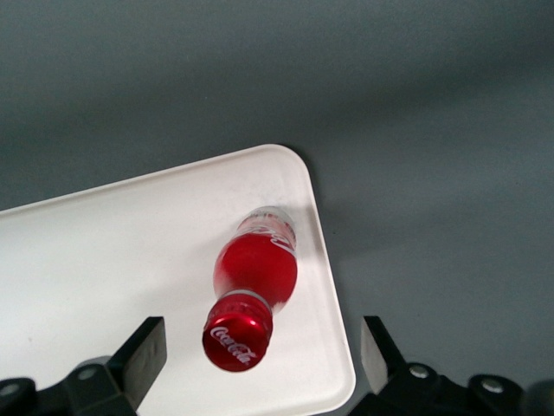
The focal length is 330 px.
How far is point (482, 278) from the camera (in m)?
0.311
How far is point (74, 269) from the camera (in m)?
0.306
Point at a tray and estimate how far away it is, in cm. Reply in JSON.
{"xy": [100, 259], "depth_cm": 30.5}
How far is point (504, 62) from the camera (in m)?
0.282
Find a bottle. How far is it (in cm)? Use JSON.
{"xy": [254, 270], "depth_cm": 18.3}
